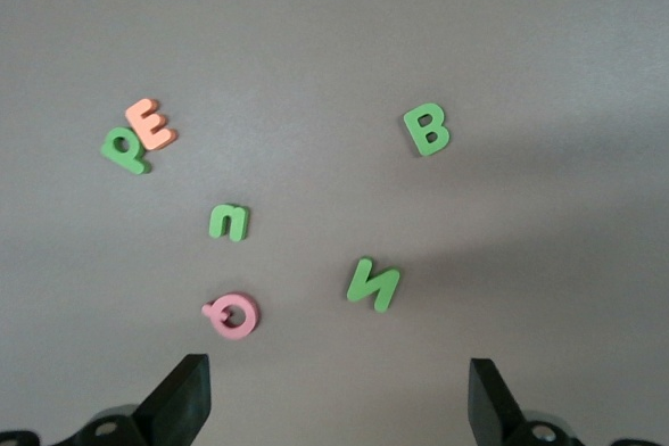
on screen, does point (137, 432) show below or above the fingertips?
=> below
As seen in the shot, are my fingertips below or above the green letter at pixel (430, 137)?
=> below
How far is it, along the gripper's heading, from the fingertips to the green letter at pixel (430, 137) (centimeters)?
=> 14.0 centimeters
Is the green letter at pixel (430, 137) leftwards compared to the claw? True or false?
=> false
